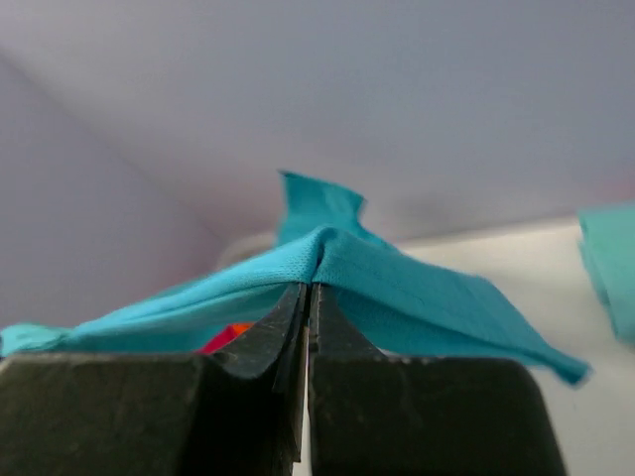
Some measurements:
Identify whichever of the spot at column 362, row 74 and the spot at column 569, row 69 lies farther from the camera. The spot at column 362, row 74.
Identify whichever of the spot at column 180, row 252 and the spot at column 334, row 426 lies farther from the camera. The spot at column 180, row 252.
Identify whichever of the spot at column 488, row 206 and the spot at column 190, row 22 lies farther from the camera. The spot at column 488, row 206.
Estimate the distance between the camera and the spot at column 244, row 72. Around 630 mm.
Please determine how far apart the spot at column 334, row 426 and the spot at column 180, row 252 are. Around 1091 mm.
How far does the spot at column 362, row 74 sit from the spot at column 190, row 22? Around 272 mm.
